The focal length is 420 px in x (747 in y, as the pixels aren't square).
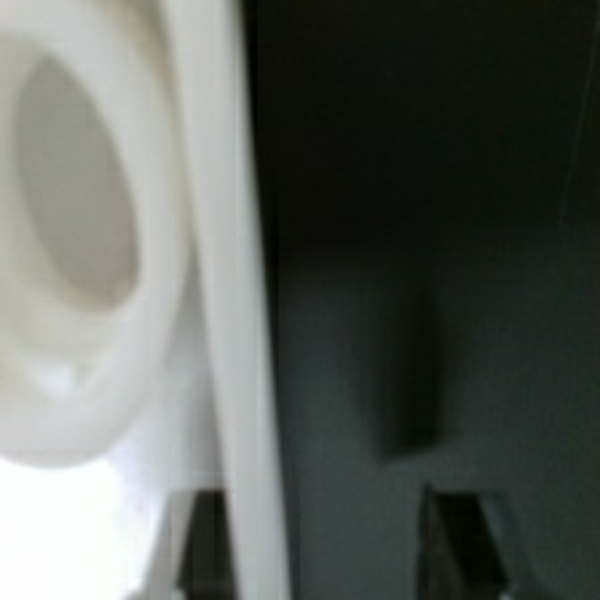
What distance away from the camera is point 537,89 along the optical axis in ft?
0.287

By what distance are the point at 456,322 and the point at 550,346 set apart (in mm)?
23

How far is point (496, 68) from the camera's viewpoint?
0.086m

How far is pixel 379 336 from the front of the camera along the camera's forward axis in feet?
0.312

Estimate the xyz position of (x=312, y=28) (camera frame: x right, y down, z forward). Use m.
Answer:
(0.001, -0.029, 0.082)

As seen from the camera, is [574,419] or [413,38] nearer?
[413,38]

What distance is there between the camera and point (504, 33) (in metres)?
0.084

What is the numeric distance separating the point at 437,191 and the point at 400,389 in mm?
27

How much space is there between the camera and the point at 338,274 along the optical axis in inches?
3.61

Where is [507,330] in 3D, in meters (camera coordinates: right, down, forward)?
(0.047, 0.005, 0.098)

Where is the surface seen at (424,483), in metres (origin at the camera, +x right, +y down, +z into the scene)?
(0.029, 0.026, 0.104)

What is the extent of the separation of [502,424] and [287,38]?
0.071 meters

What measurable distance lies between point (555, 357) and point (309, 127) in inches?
2.60

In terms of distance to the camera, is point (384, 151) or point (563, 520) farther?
point (563, 520)

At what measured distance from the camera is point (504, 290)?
0.313ft

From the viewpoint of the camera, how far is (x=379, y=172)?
0.289 ft

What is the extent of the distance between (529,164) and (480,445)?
1.52 inches

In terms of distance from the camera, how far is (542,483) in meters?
0.107

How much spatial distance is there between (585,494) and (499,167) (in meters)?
0.056

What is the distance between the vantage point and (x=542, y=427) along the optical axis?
10.3 centimetres
